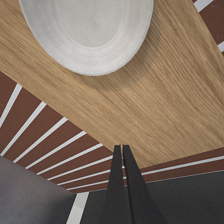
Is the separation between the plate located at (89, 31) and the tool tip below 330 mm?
yep
